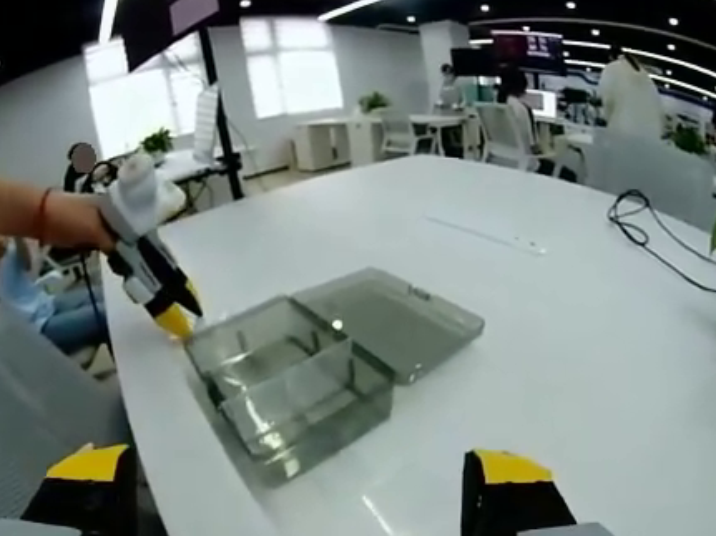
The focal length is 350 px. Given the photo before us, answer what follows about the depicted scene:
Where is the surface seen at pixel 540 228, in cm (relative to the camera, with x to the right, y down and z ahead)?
(34.5, -7.9, 59.5)

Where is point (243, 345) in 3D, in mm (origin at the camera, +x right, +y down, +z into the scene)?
(-112, 76, 326)

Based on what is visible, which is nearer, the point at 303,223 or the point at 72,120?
the point at 303,223

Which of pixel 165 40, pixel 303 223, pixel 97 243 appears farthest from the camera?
pixel 165 40

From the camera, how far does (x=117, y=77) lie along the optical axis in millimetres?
3351

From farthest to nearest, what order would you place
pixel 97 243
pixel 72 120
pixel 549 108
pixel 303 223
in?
pixel 72 120, pixel 549 108, pixel 303 223, pixel 97 243

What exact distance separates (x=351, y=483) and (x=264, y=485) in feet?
0.197

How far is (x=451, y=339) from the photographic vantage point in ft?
0.994

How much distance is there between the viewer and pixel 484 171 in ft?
3.365

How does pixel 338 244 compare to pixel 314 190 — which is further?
pixel 314 190

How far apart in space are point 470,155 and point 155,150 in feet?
11.494

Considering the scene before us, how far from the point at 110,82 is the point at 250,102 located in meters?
2.040

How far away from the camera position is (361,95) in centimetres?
546.8

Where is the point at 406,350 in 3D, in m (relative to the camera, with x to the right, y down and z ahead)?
(0.042, 0.069, 0.292)

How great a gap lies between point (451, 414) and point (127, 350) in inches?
14.13

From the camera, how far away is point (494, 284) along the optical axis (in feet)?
1.402

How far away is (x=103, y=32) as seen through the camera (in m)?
2.842

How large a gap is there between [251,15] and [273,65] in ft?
3.011

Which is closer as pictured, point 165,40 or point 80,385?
point 80,385

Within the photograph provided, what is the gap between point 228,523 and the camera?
172 mm

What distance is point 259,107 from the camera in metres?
4.642

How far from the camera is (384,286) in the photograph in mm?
390

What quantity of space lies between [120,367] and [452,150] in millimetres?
4236
